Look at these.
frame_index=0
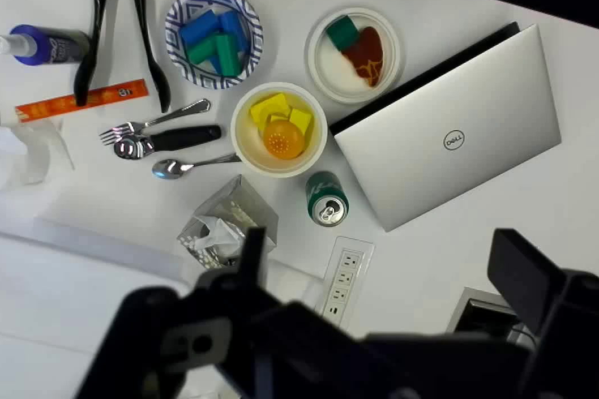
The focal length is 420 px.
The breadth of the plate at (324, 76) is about 15.4 cm.
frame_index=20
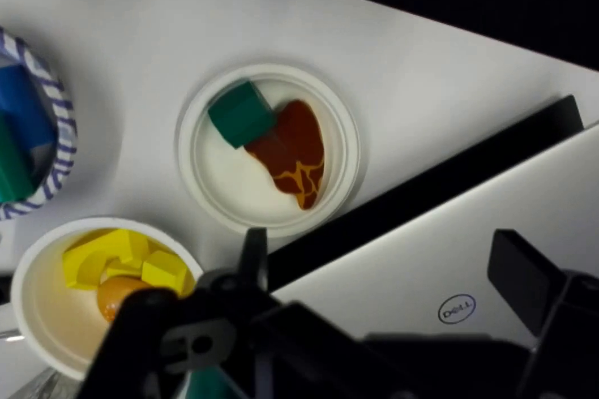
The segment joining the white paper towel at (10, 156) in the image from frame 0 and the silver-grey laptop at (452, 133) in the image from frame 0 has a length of 73.8 cm.
